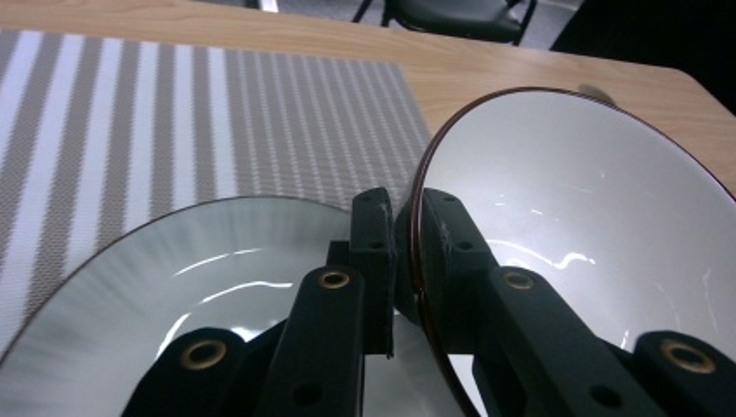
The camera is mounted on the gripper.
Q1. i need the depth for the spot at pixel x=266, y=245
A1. Around 0.189 m

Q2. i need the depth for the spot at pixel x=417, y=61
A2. Around 0.362 m

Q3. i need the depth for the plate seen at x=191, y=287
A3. Around 0.176 m

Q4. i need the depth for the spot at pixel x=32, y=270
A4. Around 0.169 m

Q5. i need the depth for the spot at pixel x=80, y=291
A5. Around 0.144 m

